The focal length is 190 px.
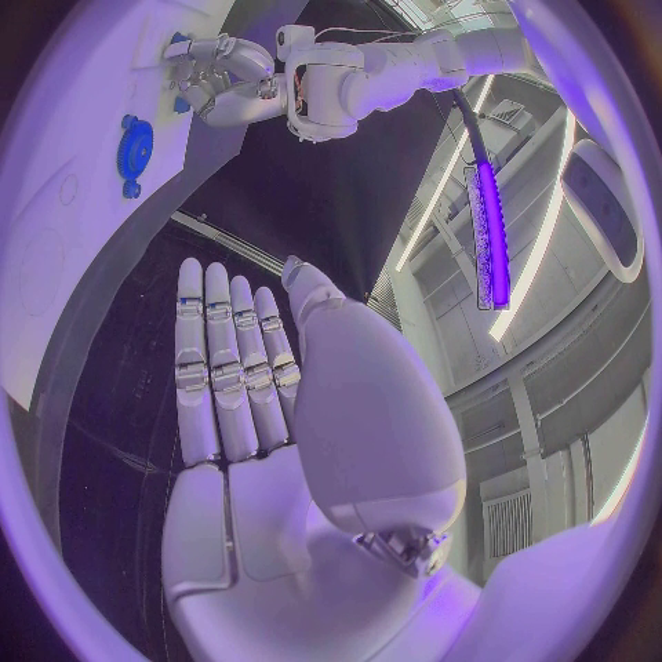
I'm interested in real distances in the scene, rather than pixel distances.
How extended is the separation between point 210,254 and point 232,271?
5.79 inches

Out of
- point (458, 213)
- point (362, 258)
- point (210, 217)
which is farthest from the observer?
point (458, 213)

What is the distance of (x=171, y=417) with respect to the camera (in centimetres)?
52.0

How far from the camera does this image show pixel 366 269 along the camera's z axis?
1245 millimetres

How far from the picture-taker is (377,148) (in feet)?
2.552

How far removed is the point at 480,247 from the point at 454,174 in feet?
9.077

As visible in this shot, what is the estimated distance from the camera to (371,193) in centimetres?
93.1

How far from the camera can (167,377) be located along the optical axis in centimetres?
54.3

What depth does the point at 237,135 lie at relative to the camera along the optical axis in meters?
0.433

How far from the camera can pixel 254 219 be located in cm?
94.4

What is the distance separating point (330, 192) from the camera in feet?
2.986

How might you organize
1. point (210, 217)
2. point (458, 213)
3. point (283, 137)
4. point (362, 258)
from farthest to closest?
point (458, 213) > point (362, 258) > point (210, 217) > point (283, 137)

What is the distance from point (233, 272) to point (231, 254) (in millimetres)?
91

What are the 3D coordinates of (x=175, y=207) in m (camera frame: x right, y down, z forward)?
(-0.317, -0.211, 0.286)

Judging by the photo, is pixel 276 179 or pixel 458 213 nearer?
pixel 276 179

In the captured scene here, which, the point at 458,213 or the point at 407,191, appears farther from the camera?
the point at 458,213

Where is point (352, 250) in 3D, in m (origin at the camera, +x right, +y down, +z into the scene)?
(0.179, -0.415, 1.143)

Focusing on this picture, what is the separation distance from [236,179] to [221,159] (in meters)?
0.480

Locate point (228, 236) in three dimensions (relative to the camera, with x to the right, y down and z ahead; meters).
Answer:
(-0.550, -0.432, 0.926)

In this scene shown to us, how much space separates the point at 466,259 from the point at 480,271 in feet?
6.855

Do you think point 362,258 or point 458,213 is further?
point 458,213

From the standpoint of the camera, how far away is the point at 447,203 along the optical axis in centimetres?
214.6

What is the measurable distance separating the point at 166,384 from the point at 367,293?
1293 millimetres
